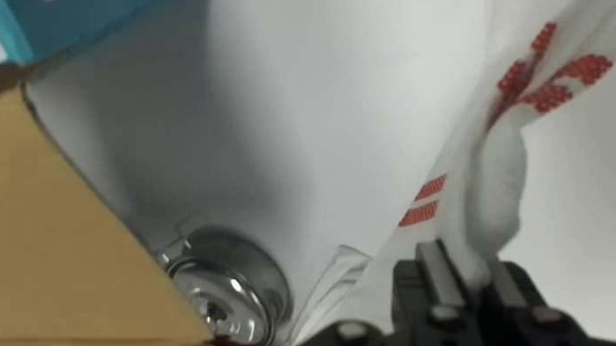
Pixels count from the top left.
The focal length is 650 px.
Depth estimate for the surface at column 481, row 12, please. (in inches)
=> About 13.0 in.
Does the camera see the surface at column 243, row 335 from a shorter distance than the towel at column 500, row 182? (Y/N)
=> N.
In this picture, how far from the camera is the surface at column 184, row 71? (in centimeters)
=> About 43.2 cm.
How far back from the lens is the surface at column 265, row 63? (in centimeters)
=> About 40.3 cm.
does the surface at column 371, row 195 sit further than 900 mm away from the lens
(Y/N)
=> N.
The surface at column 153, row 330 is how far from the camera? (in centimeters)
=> About 33.2 cm.
